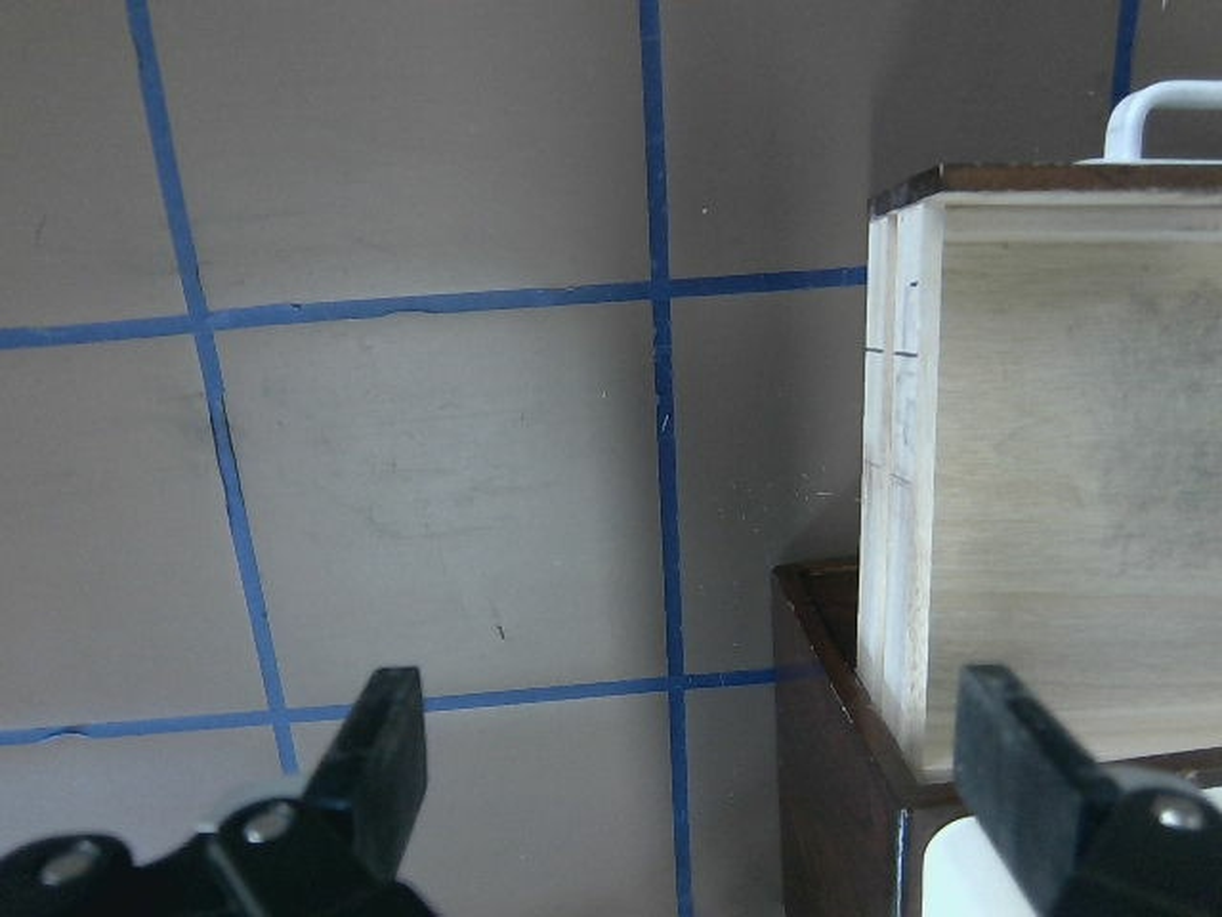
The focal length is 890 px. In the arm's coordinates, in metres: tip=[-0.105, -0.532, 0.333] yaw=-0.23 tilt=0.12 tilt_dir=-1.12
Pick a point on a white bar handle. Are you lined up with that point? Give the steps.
White bar handle: at (1177, 94)
Where the gripper would land: (614, 347)
Gap right in the picture ≈ 0.204 m
Gap up in the picture ≈ 0.111 m
Picture right, in the arm's axes = (cos(yaw), sin(yaw)) = (cos(-0.23), sin(-0.23)) = (0.974, -0.228)
Picture up, in the arm's axes = (-sin(yaw), cos(yaw)) = (0.228, 0.974)
Move = gap right · picture right + gap up · picture up = 0.204 · (0.974, -0.228) + 0.111 · (0.228, 0.974) = (0.224, 0.062) m
New position = tip + move = (-0.105, -0.532) + (0.224, 0.062) = (0.119, -0.470) m
Distance to move = √(0.224² + 0.062²) = 0.232 m
Lined up (within 0.02 m)? 0.232 ≥ 0.02, so no
